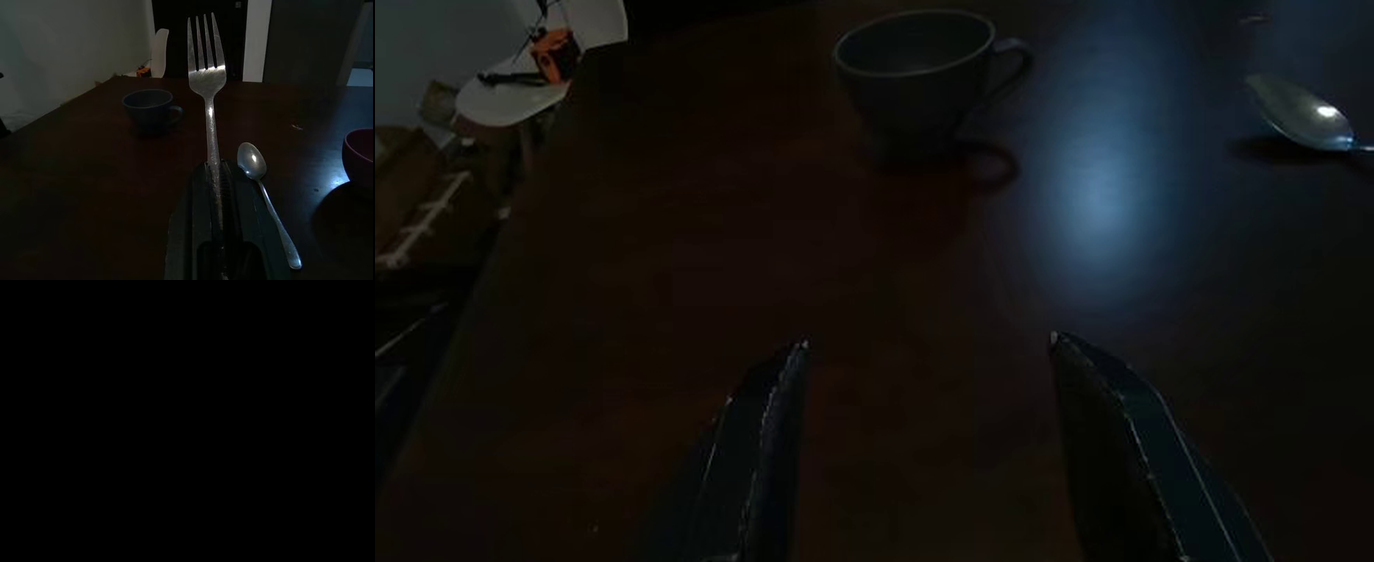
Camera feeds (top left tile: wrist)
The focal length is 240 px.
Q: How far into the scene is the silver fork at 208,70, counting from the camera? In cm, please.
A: 13.4 centimetres.
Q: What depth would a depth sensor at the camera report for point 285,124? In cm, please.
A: 45.7 centimetres.
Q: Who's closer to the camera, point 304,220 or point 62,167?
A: Point 304,220.
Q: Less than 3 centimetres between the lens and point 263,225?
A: No.
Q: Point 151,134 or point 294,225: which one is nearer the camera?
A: Point 294,225.
